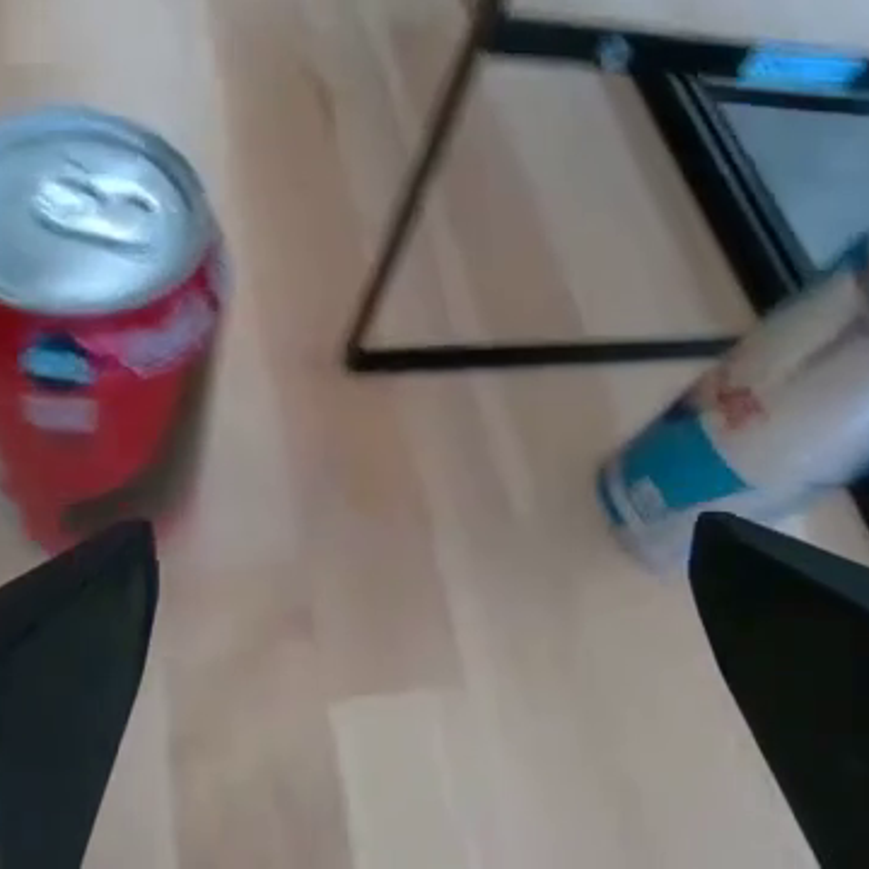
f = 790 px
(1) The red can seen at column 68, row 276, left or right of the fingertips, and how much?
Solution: Something like 6.2 centimeters left.
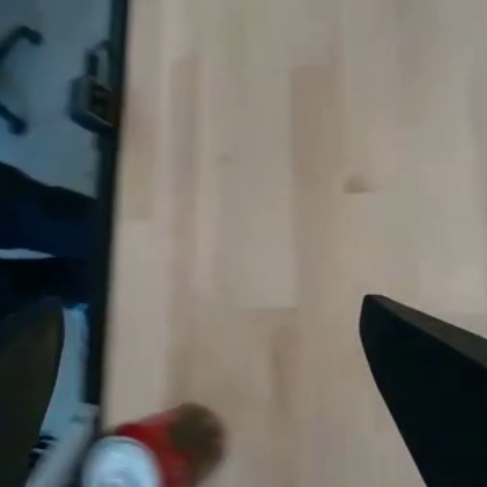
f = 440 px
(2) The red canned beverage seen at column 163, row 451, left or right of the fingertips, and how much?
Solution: Something like 2.3 centimeters left.
